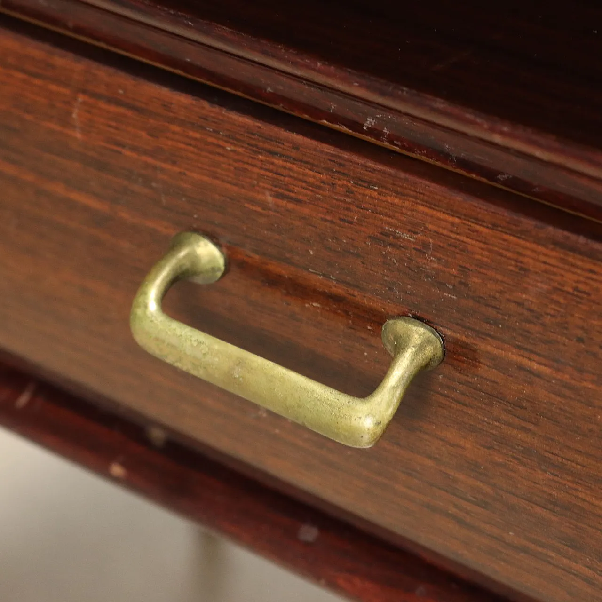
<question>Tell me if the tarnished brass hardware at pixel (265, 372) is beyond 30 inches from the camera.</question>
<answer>nope</answer>
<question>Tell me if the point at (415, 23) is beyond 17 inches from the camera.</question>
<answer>nope</answer>
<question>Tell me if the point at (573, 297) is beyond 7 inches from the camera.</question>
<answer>yep</answer>
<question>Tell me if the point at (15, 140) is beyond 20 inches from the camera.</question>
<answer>nope</answer>
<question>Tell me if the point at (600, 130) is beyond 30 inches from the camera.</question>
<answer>nope</answer>
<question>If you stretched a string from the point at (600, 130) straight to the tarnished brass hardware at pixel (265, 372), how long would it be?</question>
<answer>Around 4.6 inches, point to point.</answer>
